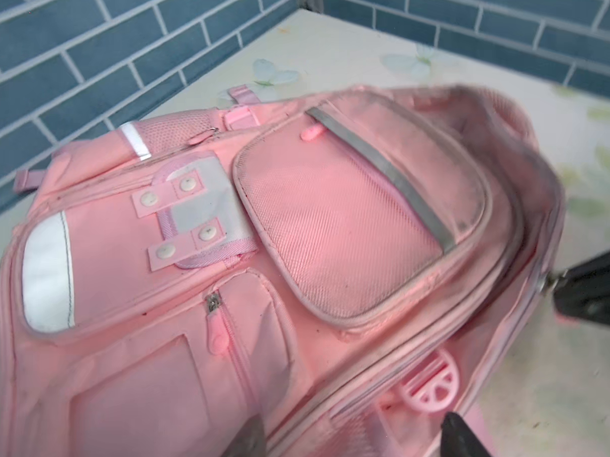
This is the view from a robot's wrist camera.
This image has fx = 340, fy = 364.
> For alignment with the pale pink fabric backpack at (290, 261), is a rightward move of the end effector required? Answer yes or no.
no
> how far do the fingers have to go forward to get to the pale pink fabric backpack
Use cm.
14.3
